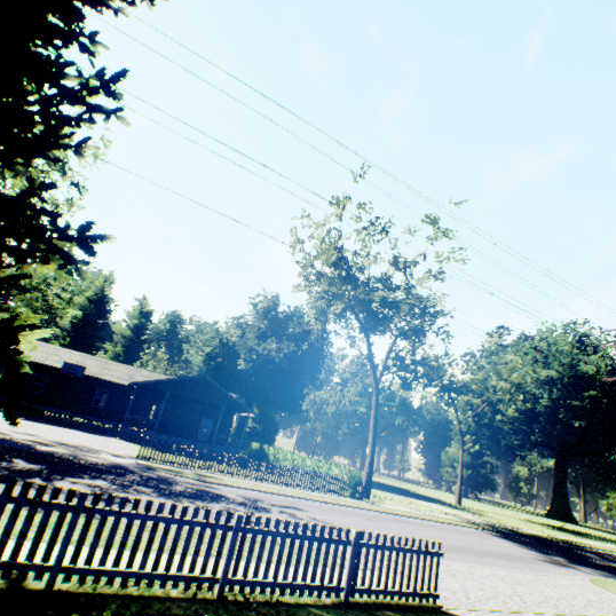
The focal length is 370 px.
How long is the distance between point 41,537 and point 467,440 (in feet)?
269

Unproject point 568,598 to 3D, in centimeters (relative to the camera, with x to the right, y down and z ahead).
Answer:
(804, 899, 1078)

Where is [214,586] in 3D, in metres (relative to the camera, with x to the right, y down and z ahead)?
(-1.59, 4.78, 6.00)

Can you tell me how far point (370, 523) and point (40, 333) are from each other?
15545 mm

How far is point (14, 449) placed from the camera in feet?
47.8

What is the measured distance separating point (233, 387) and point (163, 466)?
3409 centimetres

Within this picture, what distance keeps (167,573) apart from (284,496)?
47.3 ft

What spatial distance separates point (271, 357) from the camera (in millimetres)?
46999

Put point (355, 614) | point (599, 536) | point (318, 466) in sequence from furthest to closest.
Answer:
point (599, 536) → point (318, 466) → point (355, 614)

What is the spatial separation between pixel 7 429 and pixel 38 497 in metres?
19.7

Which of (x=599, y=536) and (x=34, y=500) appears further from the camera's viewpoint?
(x=599, y=536)

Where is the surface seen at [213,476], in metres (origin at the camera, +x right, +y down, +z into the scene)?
(-5.04, 9.10, 19.13)

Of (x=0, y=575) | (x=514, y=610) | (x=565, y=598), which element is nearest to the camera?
(x=0, y=575)

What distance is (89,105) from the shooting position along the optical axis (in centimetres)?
613

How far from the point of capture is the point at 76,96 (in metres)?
5.96

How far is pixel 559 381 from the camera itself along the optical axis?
194 ft

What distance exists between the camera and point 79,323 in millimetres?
60806

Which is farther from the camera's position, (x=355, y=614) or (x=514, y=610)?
(x=514, y=610)

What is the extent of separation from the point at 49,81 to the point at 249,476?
68.1 feet

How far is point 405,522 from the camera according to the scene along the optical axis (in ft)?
62.9

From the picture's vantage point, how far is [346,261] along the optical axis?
32547mm

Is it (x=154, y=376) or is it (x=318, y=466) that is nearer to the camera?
(x=318, y=466)

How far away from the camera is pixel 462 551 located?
1456 centimetres
